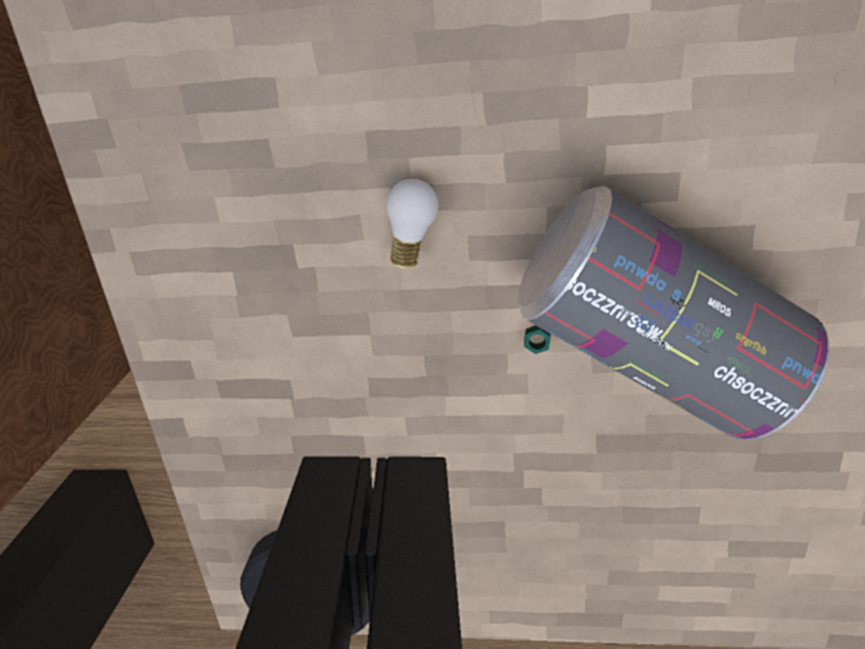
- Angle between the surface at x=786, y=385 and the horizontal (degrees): 18
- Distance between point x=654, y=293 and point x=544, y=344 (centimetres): 9.0
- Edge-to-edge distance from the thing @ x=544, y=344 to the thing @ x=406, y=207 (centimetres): 6.7
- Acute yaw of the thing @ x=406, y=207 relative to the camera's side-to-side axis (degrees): 81
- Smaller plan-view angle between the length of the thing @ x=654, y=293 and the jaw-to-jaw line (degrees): 30
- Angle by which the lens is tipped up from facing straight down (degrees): 29
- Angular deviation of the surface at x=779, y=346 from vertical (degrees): 51
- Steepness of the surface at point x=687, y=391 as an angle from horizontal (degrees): 28
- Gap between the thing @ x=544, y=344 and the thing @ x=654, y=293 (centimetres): 2.2
